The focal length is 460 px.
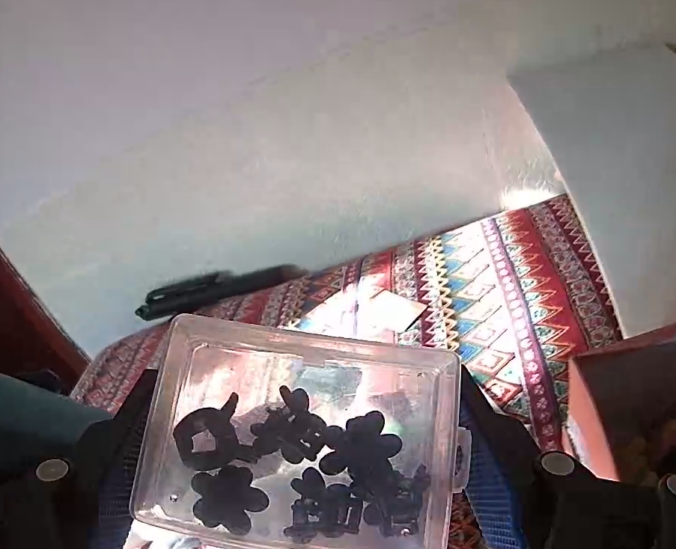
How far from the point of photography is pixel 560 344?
0.443 metres

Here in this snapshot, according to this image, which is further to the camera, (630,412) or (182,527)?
(630,412)

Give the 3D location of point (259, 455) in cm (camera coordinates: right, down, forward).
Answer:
(-1.6, 3.9, 9.2)

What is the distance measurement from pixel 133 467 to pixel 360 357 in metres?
0.056

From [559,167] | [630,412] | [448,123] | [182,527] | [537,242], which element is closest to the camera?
[182,527]

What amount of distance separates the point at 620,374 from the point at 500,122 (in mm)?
501

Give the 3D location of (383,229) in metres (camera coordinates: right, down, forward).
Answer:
(0.080, -0.077, 0.796)

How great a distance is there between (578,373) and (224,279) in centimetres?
70.1

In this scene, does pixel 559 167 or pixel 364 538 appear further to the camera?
pixel 559 167

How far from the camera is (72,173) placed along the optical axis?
29.44 inches

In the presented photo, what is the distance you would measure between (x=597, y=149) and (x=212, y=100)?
0.566m

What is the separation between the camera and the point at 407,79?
0.646 meters

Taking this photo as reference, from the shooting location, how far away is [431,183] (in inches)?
29.25

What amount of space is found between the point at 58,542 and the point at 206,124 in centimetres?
72.5

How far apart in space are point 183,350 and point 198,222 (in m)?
0.740

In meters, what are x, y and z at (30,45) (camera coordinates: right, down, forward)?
(-0.535, -0.403, 0.599)

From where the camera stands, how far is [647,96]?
0.509 metres

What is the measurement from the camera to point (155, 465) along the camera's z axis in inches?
3.46

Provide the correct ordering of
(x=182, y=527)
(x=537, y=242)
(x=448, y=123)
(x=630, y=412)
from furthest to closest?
(x=448, y=123) > (x=537, y=242) > (x=630, y=412) > (x=182, y=527)

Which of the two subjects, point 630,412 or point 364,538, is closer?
point 364,538

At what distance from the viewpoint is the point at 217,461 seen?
9.0 centimetres

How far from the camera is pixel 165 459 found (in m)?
0.089

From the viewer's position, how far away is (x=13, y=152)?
72.0 centimetres
